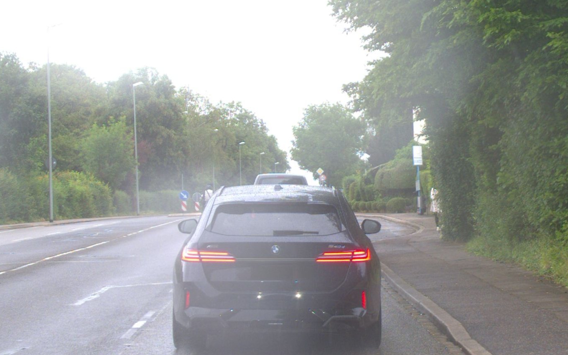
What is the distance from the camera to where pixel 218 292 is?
11791mm

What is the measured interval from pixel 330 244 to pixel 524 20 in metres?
8.02

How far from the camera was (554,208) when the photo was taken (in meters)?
20.5

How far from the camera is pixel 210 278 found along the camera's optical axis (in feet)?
38.9

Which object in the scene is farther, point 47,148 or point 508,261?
point 47,148

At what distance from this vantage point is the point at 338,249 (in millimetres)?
11838

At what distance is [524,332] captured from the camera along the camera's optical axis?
14.1m

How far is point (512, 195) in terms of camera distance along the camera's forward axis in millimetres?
26221

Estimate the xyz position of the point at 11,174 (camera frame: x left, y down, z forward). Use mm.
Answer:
(13177, -137, 69419)

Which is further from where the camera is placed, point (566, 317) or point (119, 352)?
point (566, 317)

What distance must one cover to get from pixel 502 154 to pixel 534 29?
7838mm

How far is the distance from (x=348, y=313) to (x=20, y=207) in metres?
59.7

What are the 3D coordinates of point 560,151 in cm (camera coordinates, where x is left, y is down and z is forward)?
(-396, -37, 2049)

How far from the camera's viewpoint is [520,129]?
2589 centimetres

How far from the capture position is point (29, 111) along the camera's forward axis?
73097 mm

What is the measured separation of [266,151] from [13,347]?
3.79 m

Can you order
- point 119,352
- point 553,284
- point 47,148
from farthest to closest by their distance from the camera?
point 47,148 > point 553,284 > point 119,352

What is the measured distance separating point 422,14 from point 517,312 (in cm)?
773

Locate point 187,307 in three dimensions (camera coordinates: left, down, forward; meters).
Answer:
(0.79, 1.06, 11.78)

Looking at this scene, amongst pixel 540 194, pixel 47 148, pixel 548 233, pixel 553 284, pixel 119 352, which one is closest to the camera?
pixel 119 352

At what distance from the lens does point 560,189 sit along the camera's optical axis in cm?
2031

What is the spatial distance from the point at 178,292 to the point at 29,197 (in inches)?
2407

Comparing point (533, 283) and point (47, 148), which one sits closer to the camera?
point (533, 283)
